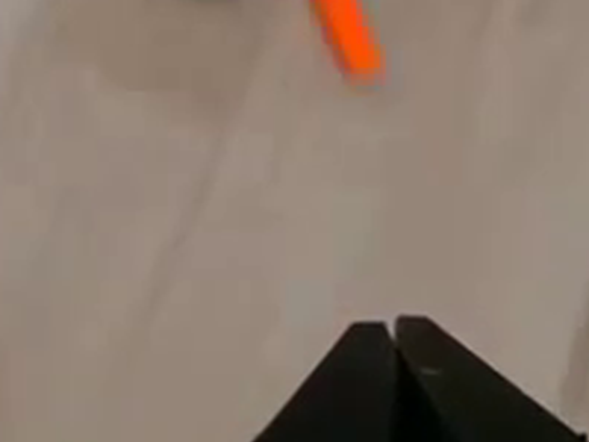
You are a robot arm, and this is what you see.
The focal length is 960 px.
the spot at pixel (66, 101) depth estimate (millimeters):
192
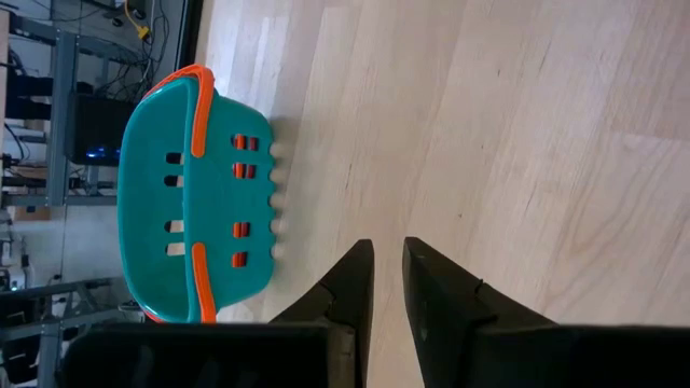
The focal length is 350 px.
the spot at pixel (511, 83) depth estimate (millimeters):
212
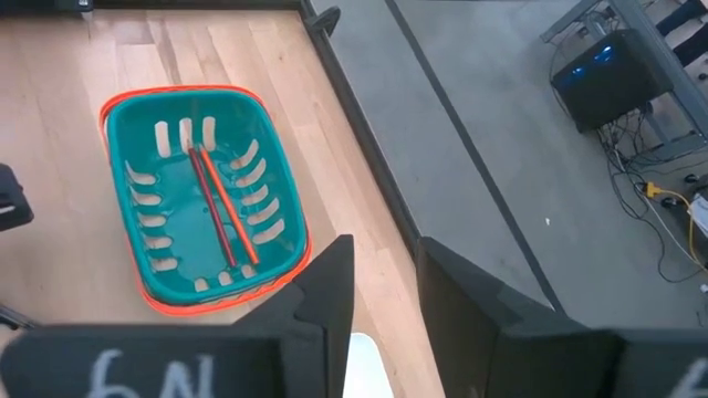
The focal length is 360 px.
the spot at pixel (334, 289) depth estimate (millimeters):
71
